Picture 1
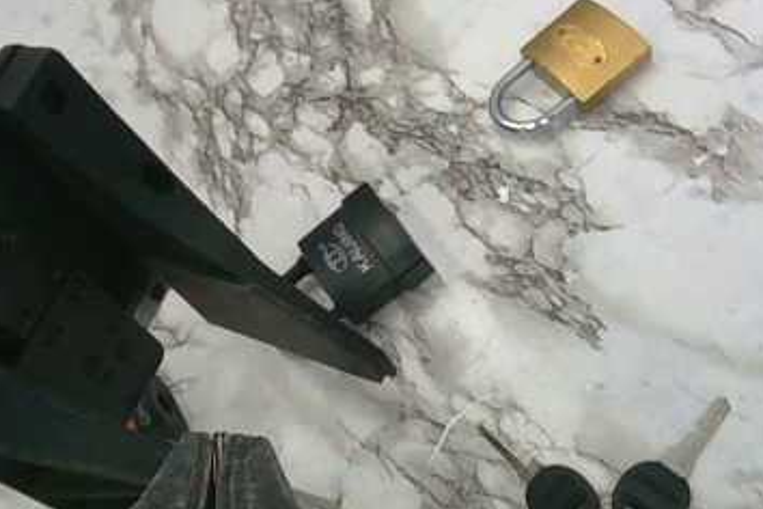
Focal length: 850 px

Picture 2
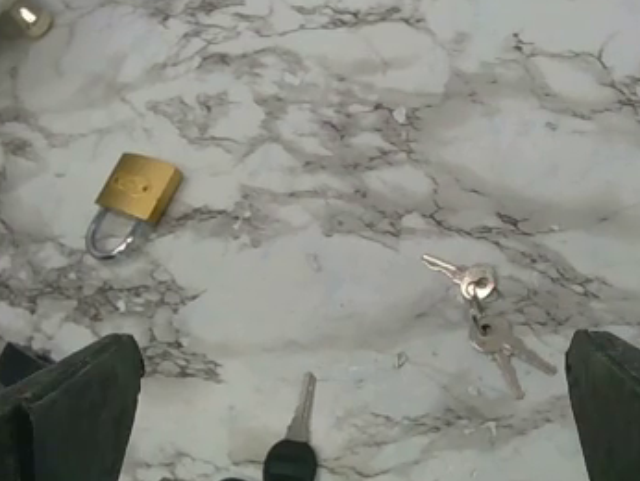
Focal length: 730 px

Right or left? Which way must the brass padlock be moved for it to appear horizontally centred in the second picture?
right

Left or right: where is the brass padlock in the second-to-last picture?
right

